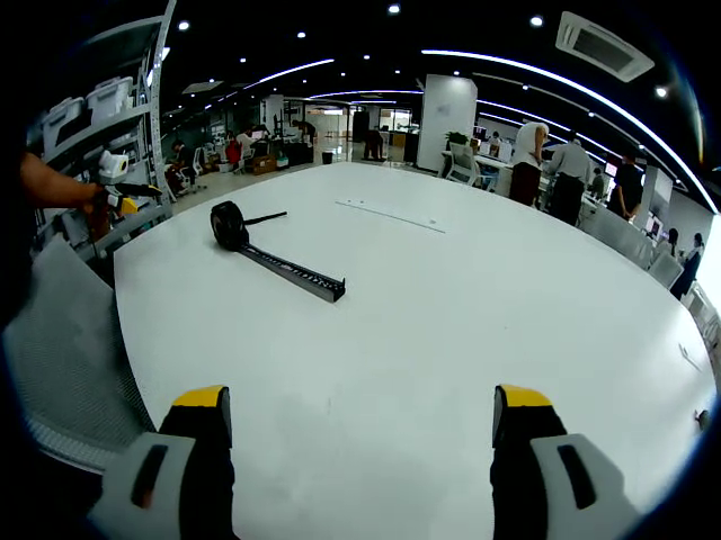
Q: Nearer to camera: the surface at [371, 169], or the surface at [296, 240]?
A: surface at [296, 240]
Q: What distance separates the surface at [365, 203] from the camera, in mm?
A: 624
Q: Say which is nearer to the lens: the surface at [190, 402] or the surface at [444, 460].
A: surface at [190, 402]
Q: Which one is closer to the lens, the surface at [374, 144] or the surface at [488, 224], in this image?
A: surface at [488, 224]
